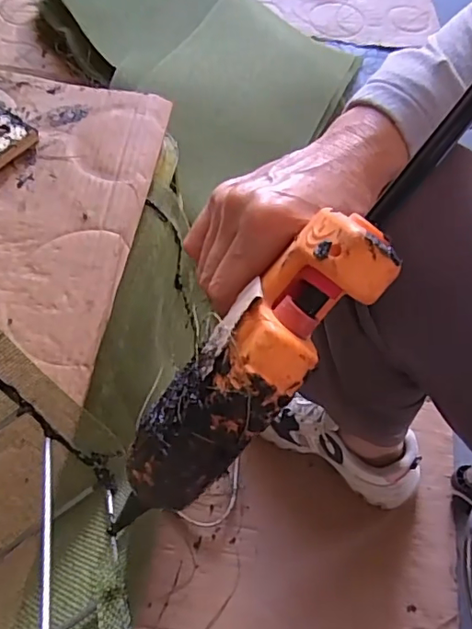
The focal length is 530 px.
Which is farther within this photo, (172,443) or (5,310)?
(5,310)

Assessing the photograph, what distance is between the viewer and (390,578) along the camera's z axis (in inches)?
25.61

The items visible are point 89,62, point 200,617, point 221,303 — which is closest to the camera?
point 221,303

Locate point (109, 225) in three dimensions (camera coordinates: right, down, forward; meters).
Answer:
(-0.106, -0.077, 0.453)

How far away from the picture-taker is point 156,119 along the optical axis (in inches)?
20.01

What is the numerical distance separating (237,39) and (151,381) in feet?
2.368

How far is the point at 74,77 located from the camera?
0.953m

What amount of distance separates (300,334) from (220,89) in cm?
77.9

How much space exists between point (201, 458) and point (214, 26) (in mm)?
906

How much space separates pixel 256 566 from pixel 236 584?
0.030m

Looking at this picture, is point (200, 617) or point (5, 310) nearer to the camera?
point (5, 310)

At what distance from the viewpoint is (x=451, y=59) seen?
284 millimetres

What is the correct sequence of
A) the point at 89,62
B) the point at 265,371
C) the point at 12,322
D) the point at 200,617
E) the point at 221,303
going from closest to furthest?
the point at 265,371 → the point at 221,303 → the point at 12,322 → the point at 200,617 → the point at 89,62

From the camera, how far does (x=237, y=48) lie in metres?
0.941

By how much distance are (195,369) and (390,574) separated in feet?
1.788

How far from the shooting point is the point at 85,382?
1.313ft

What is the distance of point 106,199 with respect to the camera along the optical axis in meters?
0.462

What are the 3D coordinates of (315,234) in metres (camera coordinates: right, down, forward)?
(0.034, -0.035, 0.223)

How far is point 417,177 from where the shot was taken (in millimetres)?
226

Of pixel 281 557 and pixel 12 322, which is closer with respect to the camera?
pixel 12 322

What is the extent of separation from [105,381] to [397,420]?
0.282 meters

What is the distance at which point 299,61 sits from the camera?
0.983m

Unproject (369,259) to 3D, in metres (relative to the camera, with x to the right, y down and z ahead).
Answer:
(0.053, -0.022, 0.207)
